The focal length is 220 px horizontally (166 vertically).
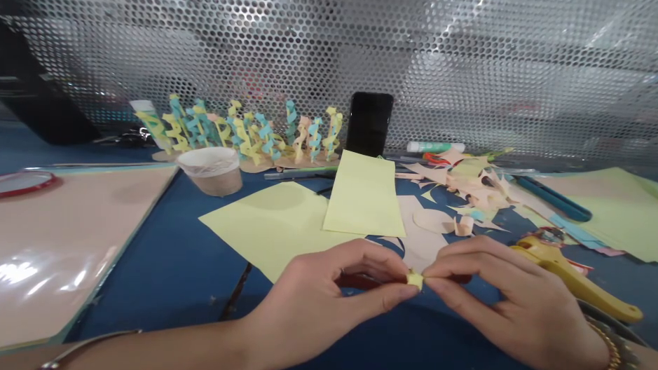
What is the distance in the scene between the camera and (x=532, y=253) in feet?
0.750

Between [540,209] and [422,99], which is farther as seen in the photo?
[422,99]

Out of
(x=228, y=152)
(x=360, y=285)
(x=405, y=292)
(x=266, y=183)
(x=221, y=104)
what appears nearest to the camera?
(x=405, y=292)

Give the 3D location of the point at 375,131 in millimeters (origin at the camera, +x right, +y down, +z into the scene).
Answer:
(91, -138, 428)

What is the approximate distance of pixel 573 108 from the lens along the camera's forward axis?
39.8 centimetres

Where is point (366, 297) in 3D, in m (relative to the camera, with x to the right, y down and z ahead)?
(0.025, 0.099, 0.142)

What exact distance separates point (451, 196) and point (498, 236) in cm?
10.3

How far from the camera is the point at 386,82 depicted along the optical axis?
1.244ft

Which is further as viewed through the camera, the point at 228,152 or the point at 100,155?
the point at 100,155

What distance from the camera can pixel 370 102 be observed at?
40.0 centimetres

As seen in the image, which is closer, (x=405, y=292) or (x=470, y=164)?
(x=405, y=292)

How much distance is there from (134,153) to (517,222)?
0.690 metres

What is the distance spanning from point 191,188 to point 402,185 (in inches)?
13.52

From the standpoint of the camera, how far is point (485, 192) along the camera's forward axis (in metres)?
0.337

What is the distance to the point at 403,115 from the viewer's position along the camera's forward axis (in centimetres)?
42.2

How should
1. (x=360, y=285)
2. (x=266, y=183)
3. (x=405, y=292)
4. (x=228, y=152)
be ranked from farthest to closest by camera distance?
(x=266, y=183) → (x=228, y=152) → (x=360, y=285) → (x=405, y=292)

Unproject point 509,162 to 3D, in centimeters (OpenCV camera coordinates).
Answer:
(41.2, -7.0, 47.3)

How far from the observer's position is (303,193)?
0.347 m

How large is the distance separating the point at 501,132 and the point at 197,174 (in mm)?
560

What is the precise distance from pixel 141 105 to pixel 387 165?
0.448m

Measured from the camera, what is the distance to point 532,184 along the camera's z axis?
376 mm

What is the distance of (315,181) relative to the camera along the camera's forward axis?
377 millimetres

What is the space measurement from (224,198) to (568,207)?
20.85 inches
